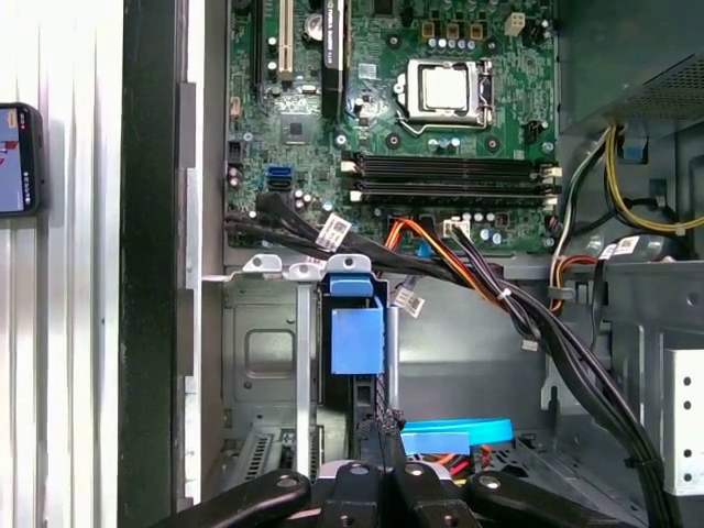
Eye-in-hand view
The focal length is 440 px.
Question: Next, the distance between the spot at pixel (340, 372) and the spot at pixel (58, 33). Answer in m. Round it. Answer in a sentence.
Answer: It's about 0.33 m.

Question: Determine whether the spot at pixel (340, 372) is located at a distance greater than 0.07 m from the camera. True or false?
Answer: True

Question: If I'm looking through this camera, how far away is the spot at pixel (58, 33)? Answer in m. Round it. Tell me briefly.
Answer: 0.32 m or so.

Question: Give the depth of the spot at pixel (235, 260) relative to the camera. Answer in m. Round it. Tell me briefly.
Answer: About 0.31 m from the camera.

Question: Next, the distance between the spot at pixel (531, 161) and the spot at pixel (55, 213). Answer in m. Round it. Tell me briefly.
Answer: Close to 0.35 m.

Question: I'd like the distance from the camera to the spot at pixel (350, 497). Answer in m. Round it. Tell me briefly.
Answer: Around 0.10 m.

